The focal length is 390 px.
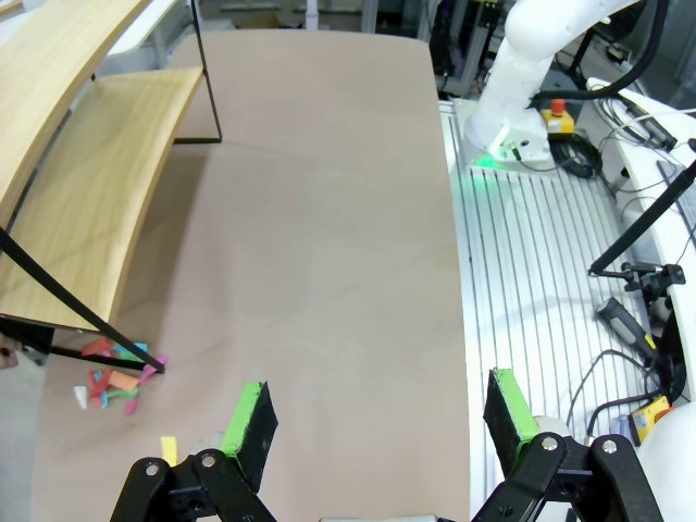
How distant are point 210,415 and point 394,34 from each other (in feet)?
8.24

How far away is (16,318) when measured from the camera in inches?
12.41

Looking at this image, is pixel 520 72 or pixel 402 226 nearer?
pixel 402 226

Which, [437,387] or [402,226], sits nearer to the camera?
[437,387]

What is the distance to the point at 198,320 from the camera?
0.50 metres

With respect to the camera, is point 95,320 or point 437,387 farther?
point 437,387

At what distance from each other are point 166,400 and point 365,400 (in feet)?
0.83

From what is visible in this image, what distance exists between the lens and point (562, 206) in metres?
0.83

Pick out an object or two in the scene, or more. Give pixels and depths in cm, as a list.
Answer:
- shelf (88, 208): 37.8 cm
- scraps (114, 378): 44.3 cm

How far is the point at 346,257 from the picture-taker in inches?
21.99

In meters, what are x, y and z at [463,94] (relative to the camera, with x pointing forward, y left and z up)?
(2.041, -0.625, 0.990)

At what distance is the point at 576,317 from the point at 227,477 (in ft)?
2.55

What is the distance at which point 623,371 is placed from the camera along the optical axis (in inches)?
25.39

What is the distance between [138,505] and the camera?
0.07m

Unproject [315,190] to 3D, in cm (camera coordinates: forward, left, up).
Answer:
(60.8, 5.9, 12.1)

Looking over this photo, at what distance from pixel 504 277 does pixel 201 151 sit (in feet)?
1.99

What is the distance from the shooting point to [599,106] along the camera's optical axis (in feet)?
2.83

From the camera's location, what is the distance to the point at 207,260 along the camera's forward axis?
53.9cm
